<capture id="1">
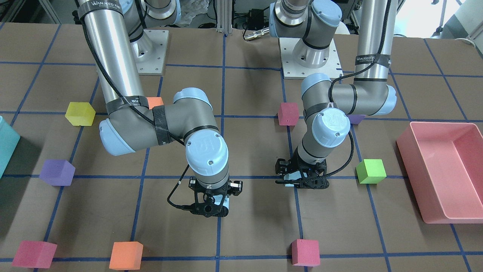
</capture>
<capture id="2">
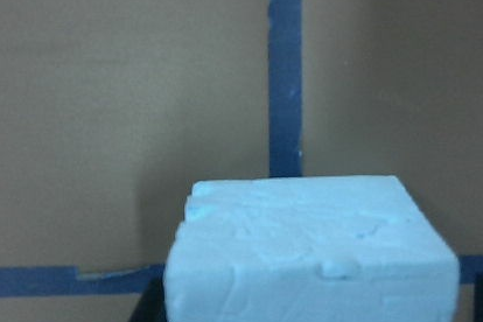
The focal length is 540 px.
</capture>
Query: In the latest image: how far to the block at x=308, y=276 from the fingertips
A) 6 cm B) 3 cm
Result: A) 6 cm
